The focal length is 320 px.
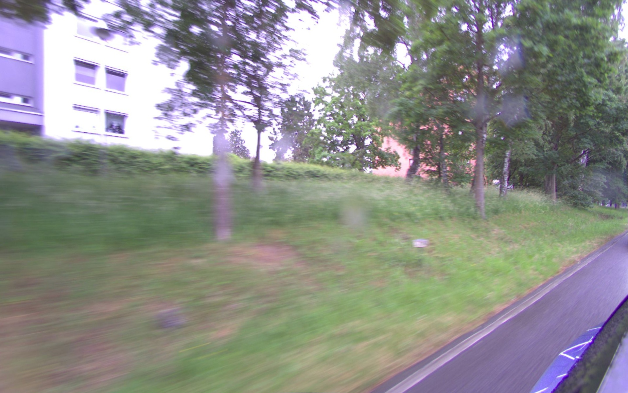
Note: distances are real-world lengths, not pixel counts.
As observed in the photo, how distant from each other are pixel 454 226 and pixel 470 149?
11.1 metres

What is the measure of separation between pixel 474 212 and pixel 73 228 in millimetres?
11404

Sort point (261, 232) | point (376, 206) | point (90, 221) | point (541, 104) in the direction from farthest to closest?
point (541, 104) > point (376, 206) > point (261, 232) > point (90, 221)

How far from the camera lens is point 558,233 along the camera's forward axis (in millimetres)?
11911

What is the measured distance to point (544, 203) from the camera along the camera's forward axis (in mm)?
18390

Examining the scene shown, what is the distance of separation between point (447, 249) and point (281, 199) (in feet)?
13.9

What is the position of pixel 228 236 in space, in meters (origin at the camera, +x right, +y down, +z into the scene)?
(-1.34, 0.69, 5.35)

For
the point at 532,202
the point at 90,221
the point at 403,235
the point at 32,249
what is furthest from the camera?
the point at 532,202

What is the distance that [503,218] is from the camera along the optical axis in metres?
13.4

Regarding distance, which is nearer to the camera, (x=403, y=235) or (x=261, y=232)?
(x=261, y=232)

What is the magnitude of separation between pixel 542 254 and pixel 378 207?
4010mm

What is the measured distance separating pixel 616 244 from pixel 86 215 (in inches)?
565

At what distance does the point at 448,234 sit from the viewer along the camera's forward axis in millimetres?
9136

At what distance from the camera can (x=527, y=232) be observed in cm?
1182

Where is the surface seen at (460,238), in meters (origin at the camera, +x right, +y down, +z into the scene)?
(4.25, 1.23, 9.13)

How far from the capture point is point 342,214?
26.4 ft

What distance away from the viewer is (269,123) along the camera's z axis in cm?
946

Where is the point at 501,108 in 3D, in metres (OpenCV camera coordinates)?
(6.28, -2.65, 10.64)

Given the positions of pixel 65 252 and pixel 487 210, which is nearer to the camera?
pixel 65 252

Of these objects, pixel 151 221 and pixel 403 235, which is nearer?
pixel 151 221

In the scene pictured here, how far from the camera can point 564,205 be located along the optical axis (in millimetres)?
21968

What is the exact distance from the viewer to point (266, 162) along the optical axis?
18.8m

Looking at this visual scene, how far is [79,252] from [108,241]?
1.19 feet
